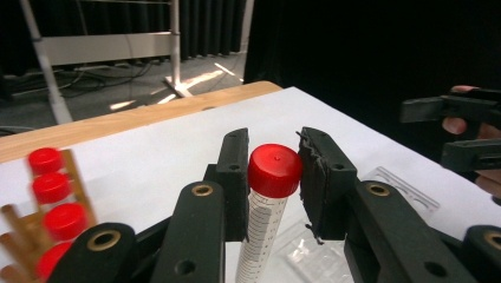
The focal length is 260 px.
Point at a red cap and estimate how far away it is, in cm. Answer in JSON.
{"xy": [275, 165], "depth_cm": 8.6}
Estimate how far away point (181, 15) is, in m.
2.103
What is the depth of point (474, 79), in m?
0.802
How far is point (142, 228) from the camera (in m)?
0.292
